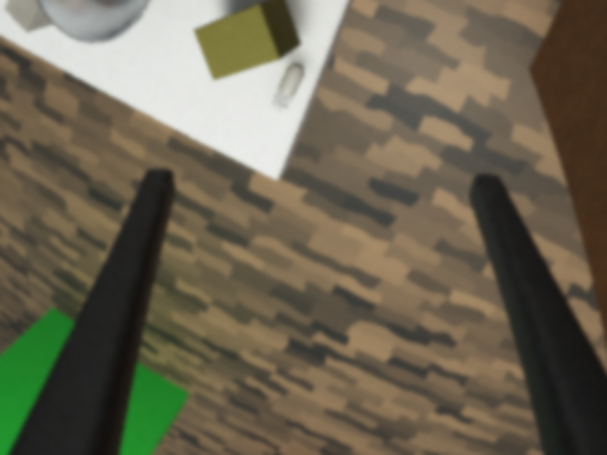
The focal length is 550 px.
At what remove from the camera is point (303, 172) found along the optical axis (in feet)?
5.068

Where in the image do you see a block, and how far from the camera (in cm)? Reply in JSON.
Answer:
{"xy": [247, 38], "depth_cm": 34.4}

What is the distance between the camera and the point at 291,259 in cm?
171.8

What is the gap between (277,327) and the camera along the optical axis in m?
1.893

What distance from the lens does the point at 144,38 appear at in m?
0.422

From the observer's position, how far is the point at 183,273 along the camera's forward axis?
190.1 cm

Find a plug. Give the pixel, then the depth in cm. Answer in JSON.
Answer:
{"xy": [289, 85], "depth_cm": 39.1}

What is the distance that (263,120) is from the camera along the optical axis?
428mm

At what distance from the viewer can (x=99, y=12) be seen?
0.406 m

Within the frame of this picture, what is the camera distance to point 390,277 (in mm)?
1644

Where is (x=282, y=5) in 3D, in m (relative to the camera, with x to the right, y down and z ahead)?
(-0.014, -0.156, 0.363)
